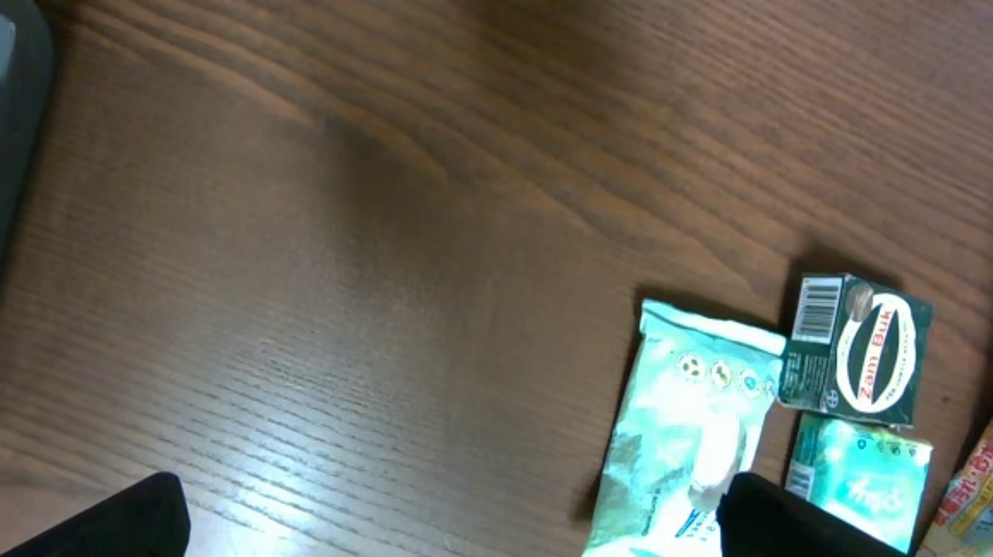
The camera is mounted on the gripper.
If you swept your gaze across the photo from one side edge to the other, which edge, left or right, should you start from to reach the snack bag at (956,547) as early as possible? right
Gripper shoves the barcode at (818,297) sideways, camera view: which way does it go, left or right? right
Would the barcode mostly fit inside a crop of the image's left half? no
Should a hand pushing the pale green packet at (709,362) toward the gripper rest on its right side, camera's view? yes
